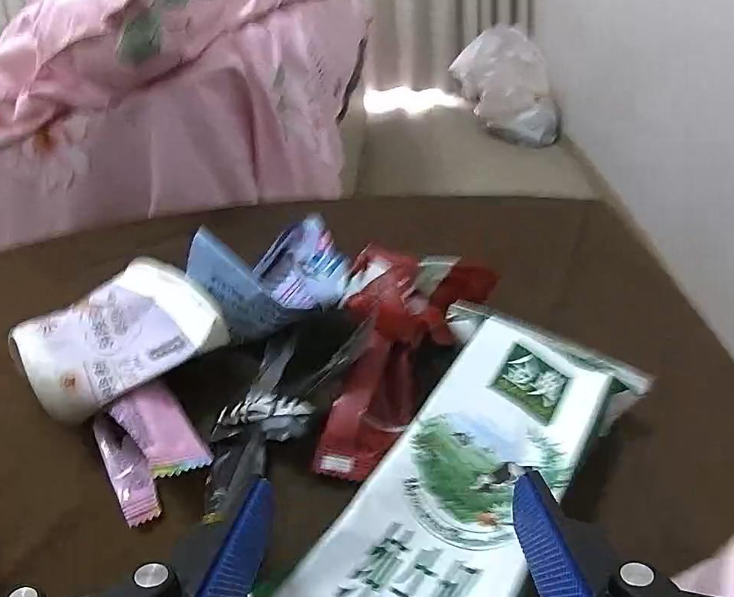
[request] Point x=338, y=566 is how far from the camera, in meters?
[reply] 0.105
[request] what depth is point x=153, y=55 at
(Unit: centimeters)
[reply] 29.0
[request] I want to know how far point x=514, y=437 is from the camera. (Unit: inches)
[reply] 5.4
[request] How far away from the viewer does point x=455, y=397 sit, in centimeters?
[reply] 14.5
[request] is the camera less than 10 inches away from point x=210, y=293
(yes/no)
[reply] Yes
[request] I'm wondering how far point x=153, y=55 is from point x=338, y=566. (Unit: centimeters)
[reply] 34.6
